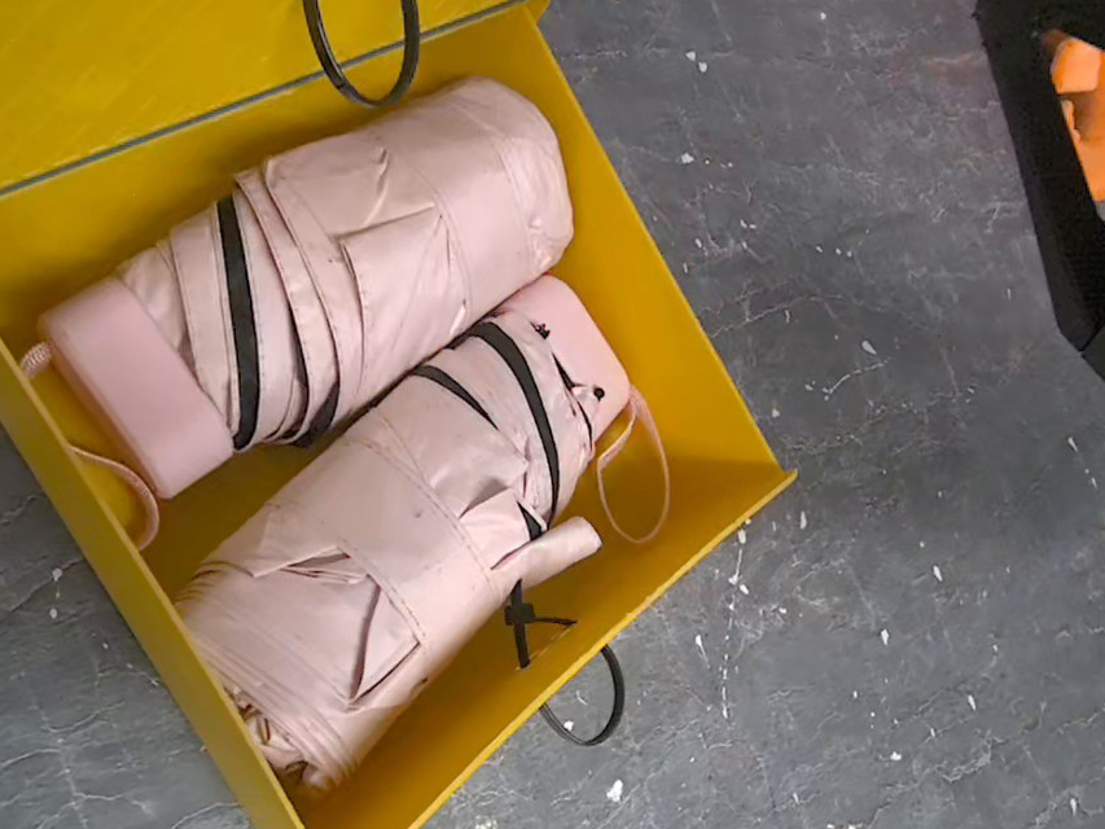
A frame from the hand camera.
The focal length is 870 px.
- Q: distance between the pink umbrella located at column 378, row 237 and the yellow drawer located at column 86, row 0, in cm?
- Approx. 11.0cm.
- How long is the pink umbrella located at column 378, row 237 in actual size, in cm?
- Approx. 15.7cm.
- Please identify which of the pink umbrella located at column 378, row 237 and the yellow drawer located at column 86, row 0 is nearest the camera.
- The yellow drawer.
